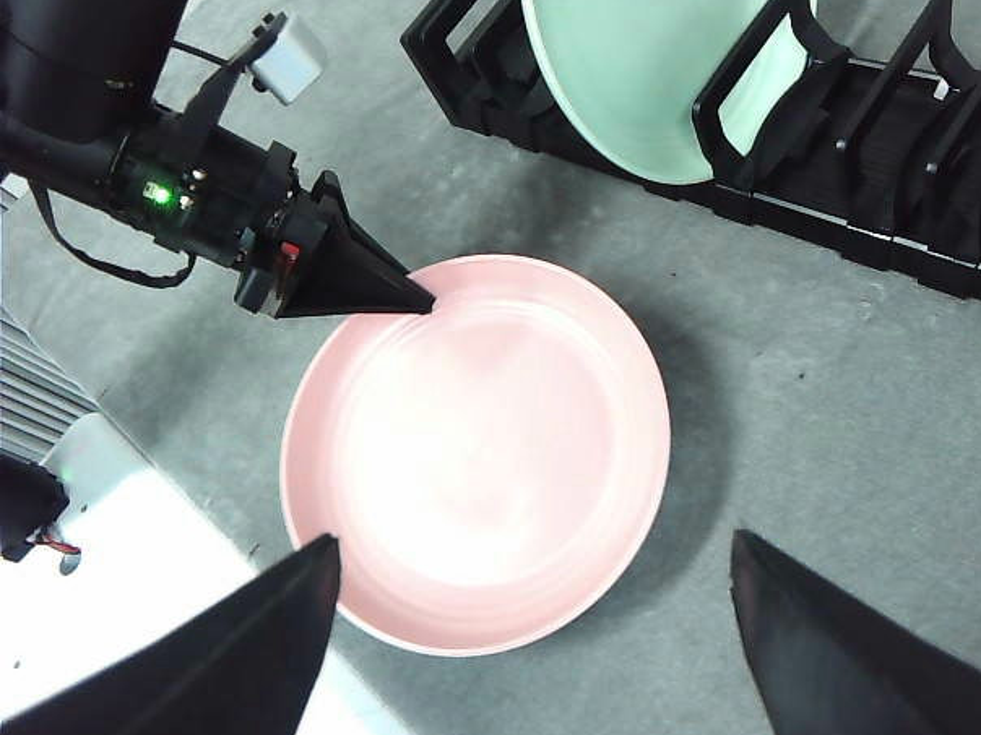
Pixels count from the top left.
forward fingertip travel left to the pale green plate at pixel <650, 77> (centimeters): 33
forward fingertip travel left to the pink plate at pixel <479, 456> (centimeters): 26
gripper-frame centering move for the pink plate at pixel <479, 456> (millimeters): left: 30 and down: 113
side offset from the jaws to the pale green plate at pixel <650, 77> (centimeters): right: 6
